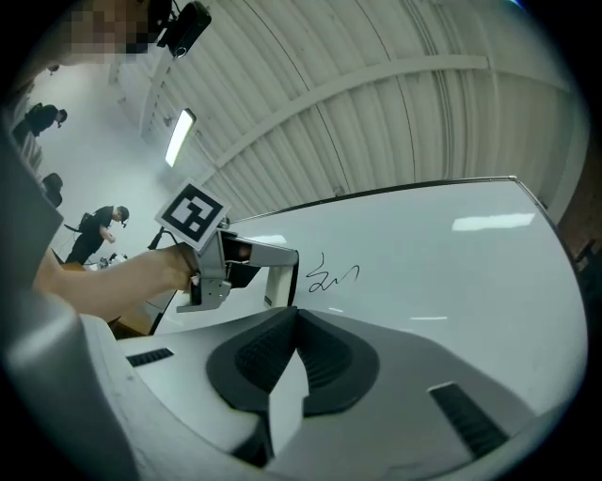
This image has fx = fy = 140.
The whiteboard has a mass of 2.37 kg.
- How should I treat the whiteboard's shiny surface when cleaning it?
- Wipe it gently with something soft so the surface doesn't get scratched.
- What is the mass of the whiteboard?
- The whiteboard has a mass of 2.37 kg.
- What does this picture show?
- It shows a wide-angle view from a gripper facing a whiteboard with black handwriting, with a person's arm and another device nearby.
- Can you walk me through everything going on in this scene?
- A fisheye view looks past dark gripper jaws toward a glossy whiteboard with a few black marks on it. A person's arm reaches in from the left beside another gripper-like device that carries a square black-and-white marker. Behind them, several people in dark clothing stand in a large room with a ribbed, pale ceiling and a bright light.
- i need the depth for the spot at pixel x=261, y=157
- It's about 1580 mm away.
